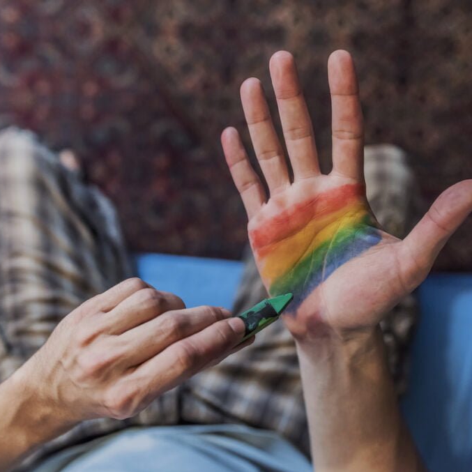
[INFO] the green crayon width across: 0.6 in
